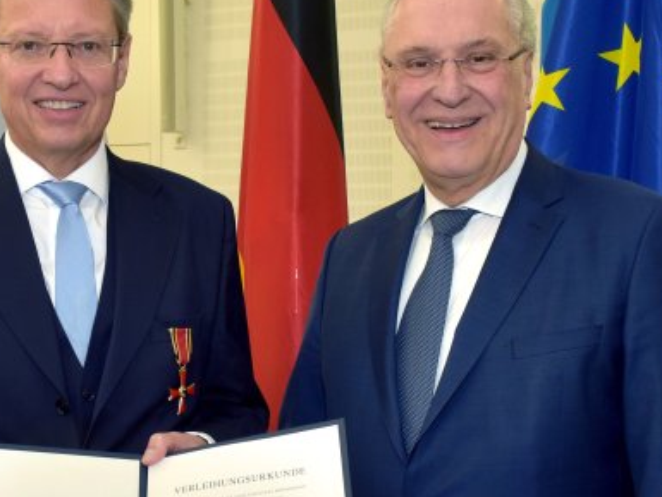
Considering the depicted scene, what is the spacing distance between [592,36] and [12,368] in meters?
1.84

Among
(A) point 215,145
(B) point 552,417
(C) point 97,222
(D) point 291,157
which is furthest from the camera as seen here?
(A) point 215,145

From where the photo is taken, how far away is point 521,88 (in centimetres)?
187

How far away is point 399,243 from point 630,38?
1378 mm

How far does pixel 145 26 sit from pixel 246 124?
339 centimetres

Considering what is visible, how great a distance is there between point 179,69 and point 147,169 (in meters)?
4.55

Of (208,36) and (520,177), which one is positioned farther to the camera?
(208,36)

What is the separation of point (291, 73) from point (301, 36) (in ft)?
0.38

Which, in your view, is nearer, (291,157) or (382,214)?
(382,214)

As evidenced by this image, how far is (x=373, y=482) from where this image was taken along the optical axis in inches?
69.5

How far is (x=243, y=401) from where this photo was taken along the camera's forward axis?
2142mm

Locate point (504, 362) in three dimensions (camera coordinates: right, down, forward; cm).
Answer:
(25, 17, 166)

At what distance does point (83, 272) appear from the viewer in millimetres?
1946

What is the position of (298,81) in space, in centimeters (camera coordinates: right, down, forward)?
(-10, -52, 355)

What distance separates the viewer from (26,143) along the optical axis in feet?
6.53

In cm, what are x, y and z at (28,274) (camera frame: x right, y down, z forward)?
(-50, 4, 188)

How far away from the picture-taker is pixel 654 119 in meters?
2.93

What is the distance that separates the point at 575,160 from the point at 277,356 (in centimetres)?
110

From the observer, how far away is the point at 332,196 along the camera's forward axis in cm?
360

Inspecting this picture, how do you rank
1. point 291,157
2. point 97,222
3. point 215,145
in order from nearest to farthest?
1. point 97,222
2. point 291,157
3. point 215,145

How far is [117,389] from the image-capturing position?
1.89m

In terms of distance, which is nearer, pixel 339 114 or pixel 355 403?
pixel 355 403

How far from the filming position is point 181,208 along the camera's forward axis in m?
2.10
